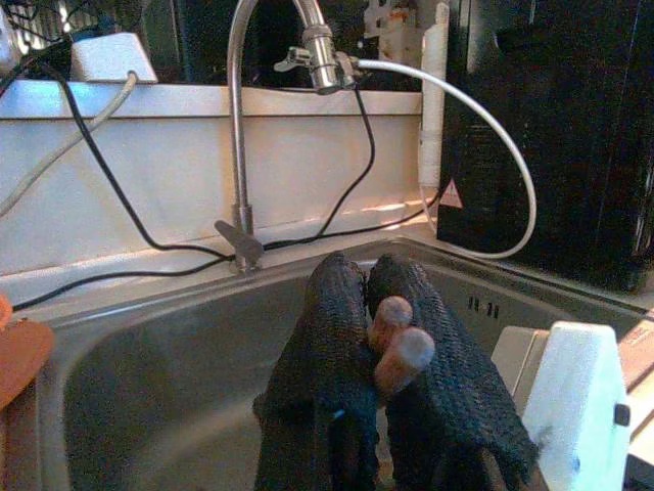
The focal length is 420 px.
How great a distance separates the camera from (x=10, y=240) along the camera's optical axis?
436mm

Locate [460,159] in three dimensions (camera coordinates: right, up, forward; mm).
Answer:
(189, 128, 602)

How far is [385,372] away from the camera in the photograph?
63 mm

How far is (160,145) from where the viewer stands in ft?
1.656

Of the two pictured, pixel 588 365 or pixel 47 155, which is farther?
pixel 47 155

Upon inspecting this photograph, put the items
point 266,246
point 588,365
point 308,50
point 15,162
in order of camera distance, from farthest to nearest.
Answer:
point 266,246 → point 15,162 → point 308,50 → point 588,365

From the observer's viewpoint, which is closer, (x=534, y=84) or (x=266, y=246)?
(x=534, y=84)

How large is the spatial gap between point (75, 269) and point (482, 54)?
1.876 ft

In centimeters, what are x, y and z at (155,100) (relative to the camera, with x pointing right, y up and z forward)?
(-20.2, 16.7, 47.0)

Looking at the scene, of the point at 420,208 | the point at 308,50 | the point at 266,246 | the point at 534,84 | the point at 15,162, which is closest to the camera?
the point at 308,50

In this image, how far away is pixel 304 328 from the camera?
70 millimetres

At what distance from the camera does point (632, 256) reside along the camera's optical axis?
45.0cm

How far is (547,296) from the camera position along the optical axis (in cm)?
49.1

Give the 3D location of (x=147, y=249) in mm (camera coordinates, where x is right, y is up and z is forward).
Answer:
(-237, -4, 527)

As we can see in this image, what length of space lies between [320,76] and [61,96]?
0.271 meters

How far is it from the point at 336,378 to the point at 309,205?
2.000ft

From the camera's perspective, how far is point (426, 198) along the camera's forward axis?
700 millimetres

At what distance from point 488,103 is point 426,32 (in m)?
0.154

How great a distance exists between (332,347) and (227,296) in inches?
17.81

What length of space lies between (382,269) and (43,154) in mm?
467

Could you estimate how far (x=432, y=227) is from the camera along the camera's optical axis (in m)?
0.672

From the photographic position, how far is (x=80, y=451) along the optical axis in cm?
30.1

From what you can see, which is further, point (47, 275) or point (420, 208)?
point (420, 208)
